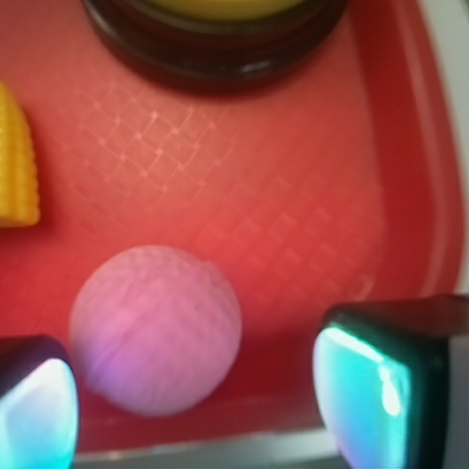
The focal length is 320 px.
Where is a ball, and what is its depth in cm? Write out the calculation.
Location: (156, 319)
Opposite edges: (117, 405), (191, 256)
Size in the image = √((191 − 117)² + (405 − 256)²) = 166 px
Physical size ≈ 3.8 cm
Depth = focal length × physical size ÷ size in the image = 320 × 3.8 ÷ 166 = 7.3 cm
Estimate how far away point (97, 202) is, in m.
0.100
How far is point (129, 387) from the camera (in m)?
0.070
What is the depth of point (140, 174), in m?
0.100
